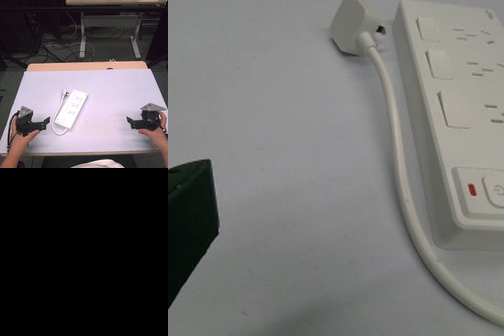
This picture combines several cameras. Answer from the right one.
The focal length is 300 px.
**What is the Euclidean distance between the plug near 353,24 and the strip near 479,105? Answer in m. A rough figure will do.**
0.11 meters.

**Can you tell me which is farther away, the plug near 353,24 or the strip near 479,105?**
The plug.

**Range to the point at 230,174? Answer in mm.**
170 millimeters.

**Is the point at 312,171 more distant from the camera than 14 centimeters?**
Yes.

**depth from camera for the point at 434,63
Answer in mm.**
208 millimeters.

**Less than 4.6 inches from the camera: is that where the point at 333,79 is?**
No.

